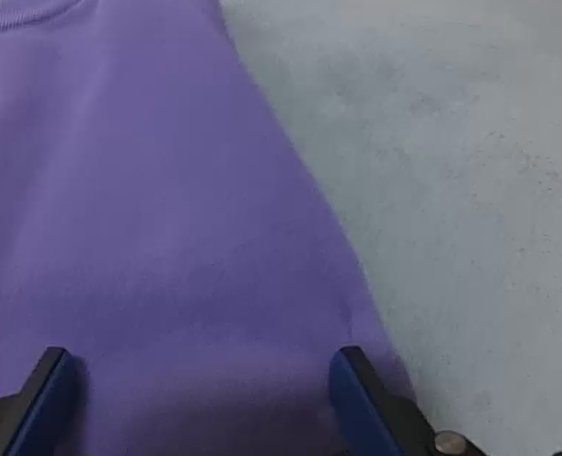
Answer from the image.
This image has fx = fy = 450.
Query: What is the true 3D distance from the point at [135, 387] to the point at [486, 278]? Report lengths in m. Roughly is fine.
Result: That's roughly 0.12 m.
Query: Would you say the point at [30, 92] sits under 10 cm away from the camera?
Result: no
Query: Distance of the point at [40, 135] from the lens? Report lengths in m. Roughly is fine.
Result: Somewhere near 0.14 m.
